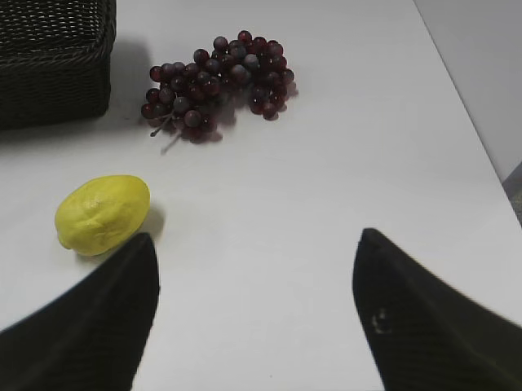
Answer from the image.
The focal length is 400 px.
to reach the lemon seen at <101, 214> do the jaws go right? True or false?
False
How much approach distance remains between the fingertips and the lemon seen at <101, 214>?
Roughly 20.4 cm
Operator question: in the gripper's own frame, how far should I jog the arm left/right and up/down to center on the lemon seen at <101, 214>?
13.1 cm to the left, 9.5 cm down
